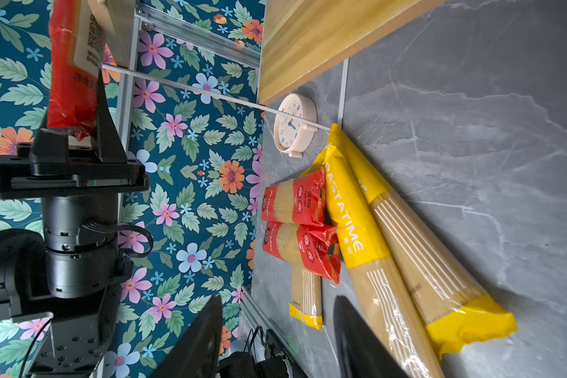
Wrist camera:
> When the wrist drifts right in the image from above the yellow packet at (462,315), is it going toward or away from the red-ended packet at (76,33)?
away from
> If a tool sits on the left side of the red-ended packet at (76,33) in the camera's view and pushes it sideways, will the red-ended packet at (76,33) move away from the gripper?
no
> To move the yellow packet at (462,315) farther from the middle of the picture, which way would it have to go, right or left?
right
